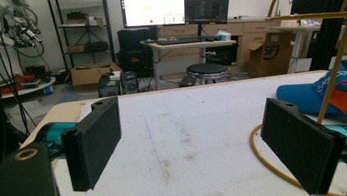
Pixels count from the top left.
- point (162, 59) / the cap seen at (303, 95) distance: 233.1cm
- the cap seen at (303, 95) distance from viewpoint: 35.9cm
- straight-line distance point (266, 24) to point (211, 105): 299.4cm
- point (72, 150)-point (162, 59) closer to camera: point (72, 150)
- nearer to lens (point (322, 111) / point (266, 24)): point (322, 111)
- true distance point (72, 150) to point (269, 26): 335.3cm
- point (244, 159) camera depth: 24.3cm
- camera range to point (211, 105): 40.8cm
